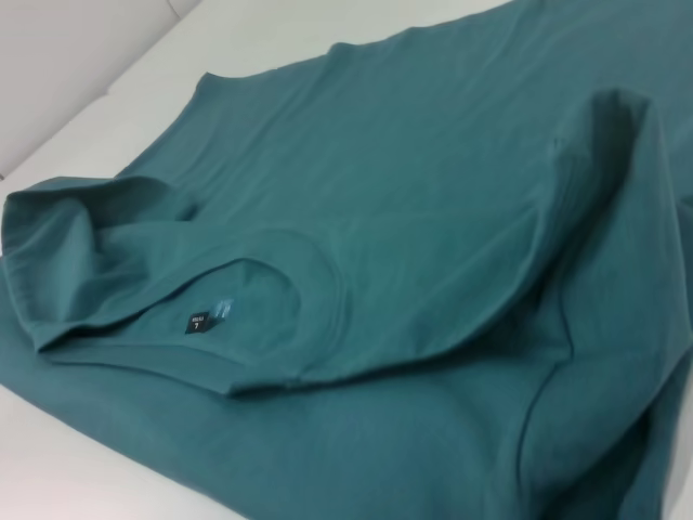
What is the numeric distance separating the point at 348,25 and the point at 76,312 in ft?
1.271

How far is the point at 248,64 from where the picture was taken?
74.1 centimetres

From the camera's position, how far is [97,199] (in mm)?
596

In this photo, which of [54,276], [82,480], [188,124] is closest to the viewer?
[82,480]

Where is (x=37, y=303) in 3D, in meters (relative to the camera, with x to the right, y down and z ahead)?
(-0.252, 0.032, 0.530)

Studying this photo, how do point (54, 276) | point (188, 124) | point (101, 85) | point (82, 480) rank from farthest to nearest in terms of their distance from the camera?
point (101, 85) > point (188, 124) > point (54, 276) > point (82, 480)

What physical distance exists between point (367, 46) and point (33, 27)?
53.6 cm

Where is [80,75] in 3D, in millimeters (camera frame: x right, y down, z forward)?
(-392, -271, 956)

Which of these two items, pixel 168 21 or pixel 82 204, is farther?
pixel 168 21

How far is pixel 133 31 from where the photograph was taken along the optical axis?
101.5cm

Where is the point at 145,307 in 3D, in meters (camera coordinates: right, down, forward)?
(-0.157, 0.033, 0.500)

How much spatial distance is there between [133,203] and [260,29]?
1.078 ft

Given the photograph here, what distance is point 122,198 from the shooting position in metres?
0.602

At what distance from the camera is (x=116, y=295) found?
52.2 centimetres

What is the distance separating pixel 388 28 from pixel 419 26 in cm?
3.0

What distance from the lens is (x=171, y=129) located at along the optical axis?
27.53 inches

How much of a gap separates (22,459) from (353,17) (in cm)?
50.7

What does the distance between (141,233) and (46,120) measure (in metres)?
0.472

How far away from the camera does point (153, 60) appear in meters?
0.969

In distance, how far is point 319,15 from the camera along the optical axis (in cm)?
74.0

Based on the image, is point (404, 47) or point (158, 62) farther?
point (158, 62)

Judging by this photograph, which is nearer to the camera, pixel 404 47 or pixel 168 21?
pixel 404 47

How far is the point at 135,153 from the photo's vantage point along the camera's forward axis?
713 mm
